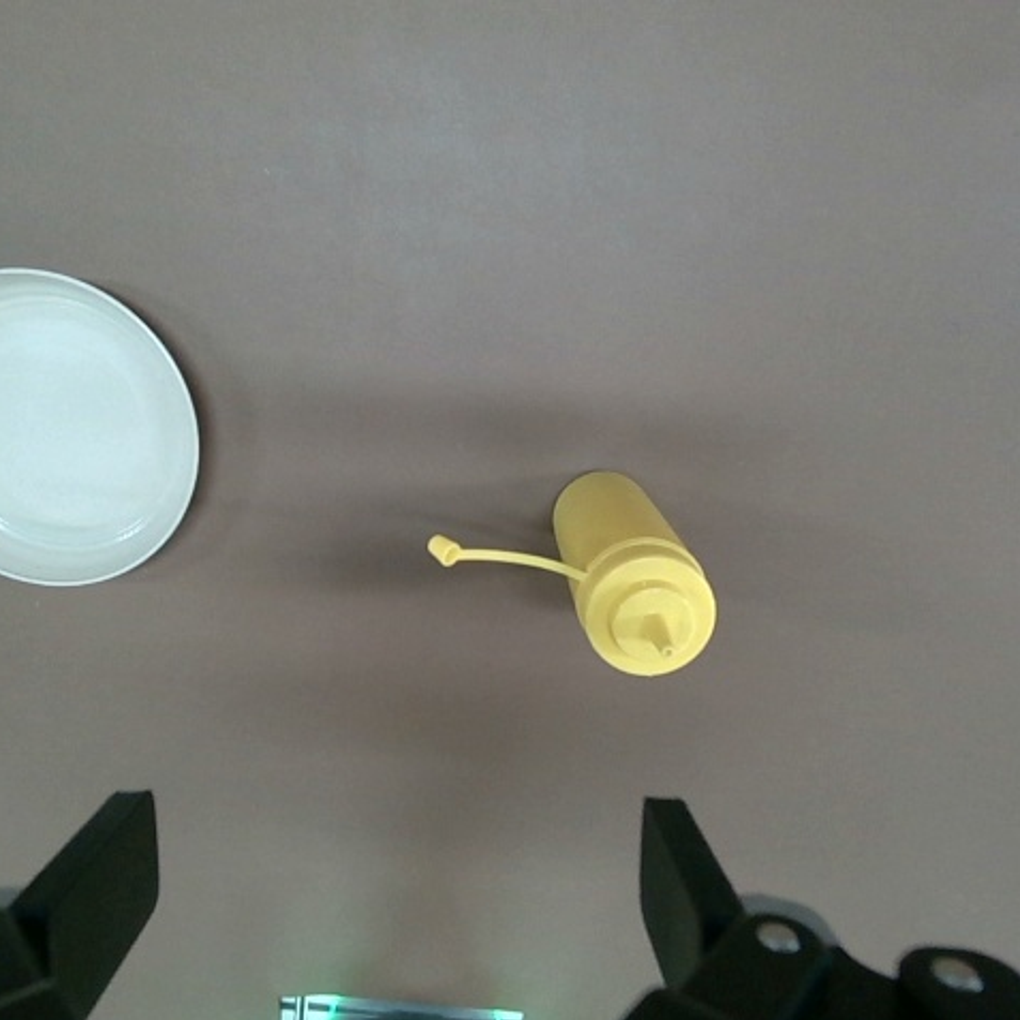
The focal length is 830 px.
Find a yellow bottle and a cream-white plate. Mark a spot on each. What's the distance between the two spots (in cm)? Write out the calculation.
Yellow bottle: pixel (638, 586), depth ≈ 37.9 cm
Cream-white plate: pixel (39, 428), depth ≈ 52.9 cm
Gap across the image ≈ 36.3 cm
Depth gap = 52.9 − 37.9 = 15.0 cm
Straight-line distance = √(gap across the image² + depth gap²) = √(36.3² + 15.0²) = 39.3 cm
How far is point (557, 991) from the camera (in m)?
0.660
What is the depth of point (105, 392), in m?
0.521
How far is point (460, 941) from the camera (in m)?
0.648
